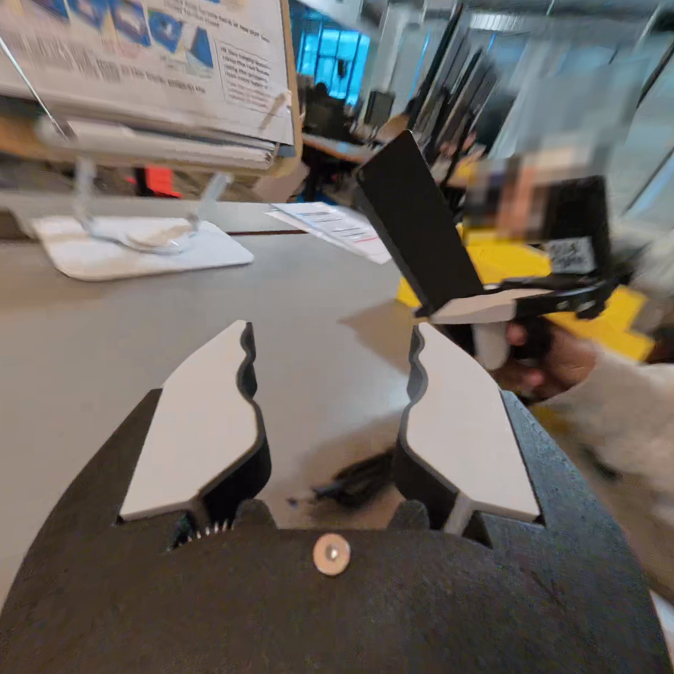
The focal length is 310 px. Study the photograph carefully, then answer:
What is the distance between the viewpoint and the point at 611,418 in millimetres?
259

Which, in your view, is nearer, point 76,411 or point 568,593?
point 568,593

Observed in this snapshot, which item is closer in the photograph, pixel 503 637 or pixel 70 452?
pixel 503 637

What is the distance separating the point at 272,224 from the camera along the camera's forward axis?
0.619 m

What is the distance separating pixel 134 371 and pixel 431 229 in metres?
0.250

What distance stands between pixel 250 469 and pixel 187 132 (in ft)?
1.174

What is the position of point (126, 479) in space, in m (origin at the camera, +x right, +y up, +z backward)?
(-0.045, -0.030, -0.065)

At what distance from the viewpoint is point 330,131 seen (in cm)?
330.6

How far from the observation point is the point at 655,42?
13.788ft

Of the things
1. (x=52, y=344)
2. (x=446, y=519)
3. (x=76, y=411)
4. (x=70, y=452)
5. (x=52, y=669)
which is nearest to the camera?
(x=52, y=669)

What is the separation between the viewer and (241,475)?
6.8 centimetres

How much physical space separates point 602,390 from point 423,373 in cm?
25.4

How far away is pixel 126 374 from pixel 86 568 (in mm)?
227

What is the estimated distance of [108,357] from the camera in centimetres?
25.0

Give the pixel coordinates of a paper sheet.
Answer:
[327,223]

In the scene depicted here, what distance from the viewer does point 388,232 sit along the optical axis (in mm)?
206

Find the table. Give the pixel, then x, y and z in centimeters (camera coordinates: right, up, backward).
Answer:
[169,354], at (-14.6, -1.6, -26.9)

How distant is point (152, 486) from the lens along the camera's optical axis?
0.063m

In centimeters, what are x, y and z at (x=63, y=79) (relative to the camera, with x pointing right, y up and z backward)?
(-21.0, 19.8, -24.2)
